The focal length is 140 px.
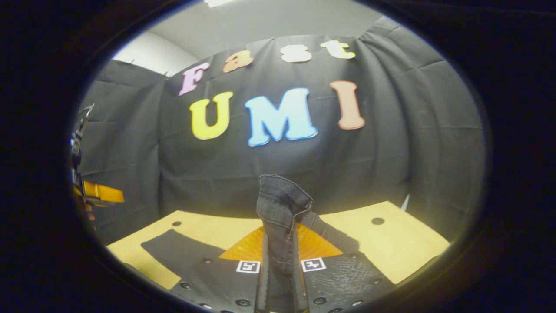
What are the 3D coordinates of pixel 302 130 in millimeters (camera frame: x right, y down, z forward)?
(145, -230, 695)

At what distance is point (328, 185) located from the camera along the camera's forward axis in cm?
71.5

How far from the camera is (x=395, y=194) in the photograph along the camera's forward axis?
24.39 inches

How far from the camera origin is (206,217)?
2.425 feet

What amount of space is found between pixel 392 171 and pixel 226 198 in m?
1.03

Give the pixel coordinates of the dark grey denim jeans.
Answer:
[280,209]

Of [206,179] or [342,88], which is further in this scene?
[206,179]

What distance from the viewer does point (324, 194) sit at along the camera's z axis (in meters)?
0.72

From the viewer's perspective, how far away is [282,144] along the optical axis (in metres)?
0.73

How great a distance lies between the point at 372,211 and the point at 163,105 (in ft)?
6.04

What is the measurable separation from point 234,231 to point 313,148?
1.898ft

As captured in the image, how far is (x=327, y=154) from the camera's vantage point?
2.285 feet

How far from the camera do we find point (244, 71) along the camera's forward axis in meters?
0.75

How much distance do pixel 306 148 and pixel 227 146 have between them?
45.1 cm

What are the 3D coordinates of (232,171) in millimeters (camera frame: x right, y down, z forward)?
(-249, 12, 818)

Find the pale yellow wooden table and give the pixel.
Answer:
[404,248]

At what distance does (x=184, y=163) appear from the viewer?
0.91m
